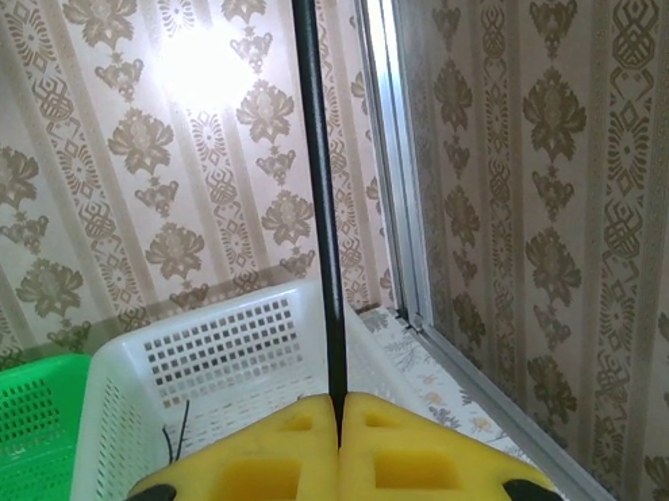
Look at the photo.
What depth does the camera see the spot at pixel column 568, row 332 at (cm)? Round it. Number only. 47
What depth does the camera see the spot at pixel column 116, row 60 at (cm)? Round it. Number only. 53
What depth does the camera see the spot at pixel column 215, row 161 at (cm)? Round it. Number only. 60
